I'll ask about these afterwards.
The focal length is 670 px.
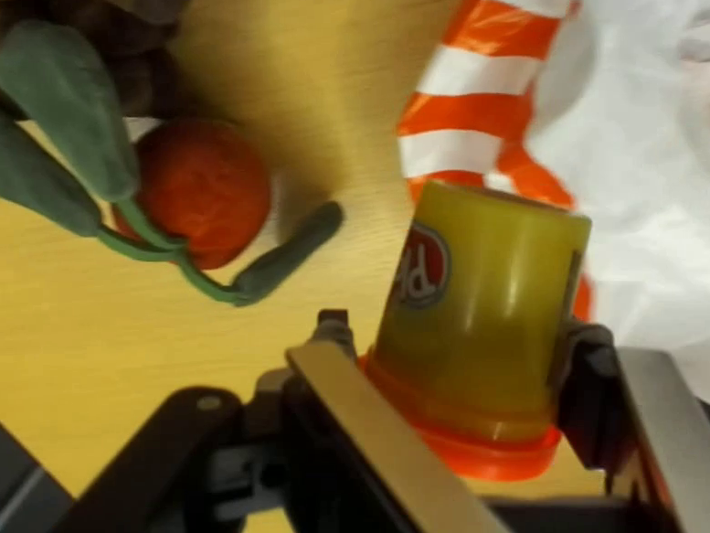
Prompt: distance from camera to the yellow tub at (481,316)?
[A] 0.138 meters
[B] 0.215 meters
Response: [A] 0.138 meters

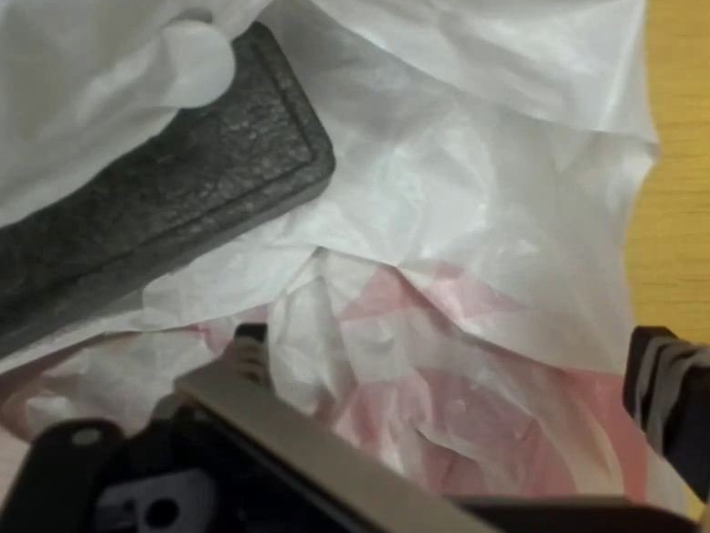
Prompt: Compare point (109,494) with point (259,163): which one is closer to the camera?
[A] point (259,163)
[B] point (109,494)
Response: [B] point (109,494)

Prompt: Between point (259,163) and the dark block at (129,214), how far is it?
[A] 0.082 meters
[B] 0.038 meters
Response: [B] 0.038 meters

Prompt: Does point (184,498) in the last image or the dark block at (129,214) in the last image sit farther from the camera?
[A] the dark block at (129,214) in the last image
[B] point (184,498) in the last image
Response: [A] the dark block at (129,214) in the last image

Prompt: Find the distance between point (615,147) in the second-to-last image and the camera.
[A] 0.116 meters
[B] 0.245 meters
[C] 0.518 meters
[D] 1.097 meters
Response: [B] 0.245 meters

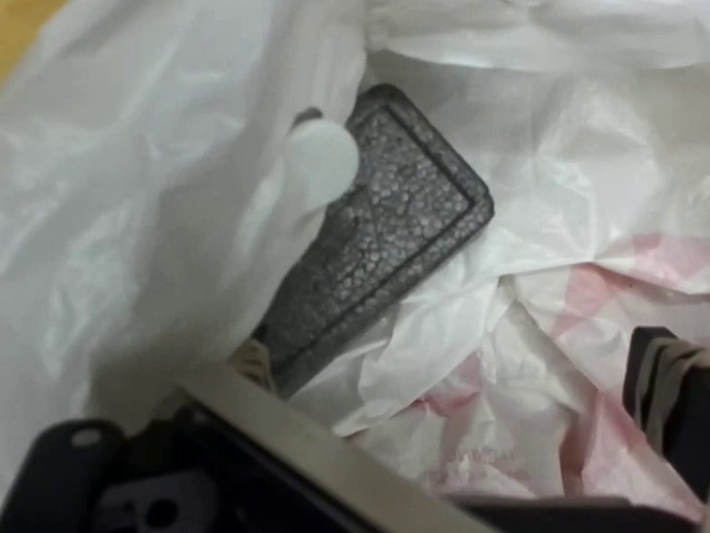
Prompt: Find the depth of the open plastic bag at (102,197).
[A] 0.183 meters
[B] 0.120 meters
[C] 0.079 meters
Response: [B] 0.120 meters

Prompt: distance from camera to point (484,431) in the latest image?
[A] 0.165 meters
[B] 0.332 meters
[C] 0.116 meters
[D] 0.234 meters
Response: [D] 0.234 meters

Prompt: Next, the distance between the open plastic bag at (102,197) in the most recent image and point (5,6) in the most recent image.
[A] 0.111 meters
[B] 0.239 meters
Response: [A] 0.111 meters

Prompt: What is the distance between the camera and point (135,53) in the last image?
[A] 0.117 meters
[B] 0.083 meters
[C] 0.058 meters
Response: [A] 0.117 meters

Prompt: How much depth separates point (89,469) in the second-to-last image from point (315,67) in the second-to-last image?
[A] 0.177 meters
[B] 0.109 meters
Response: [B] 0.109 meters

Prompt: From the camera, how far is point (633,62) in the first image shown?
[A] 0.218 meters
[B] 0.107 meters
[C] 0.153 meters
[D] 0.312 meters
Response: [A] 0.218 meters

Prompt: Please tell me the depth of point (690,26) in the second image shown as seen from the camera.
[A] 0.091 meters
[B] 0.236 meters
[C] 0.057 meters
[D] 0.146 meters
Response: [B] 0.236 meters

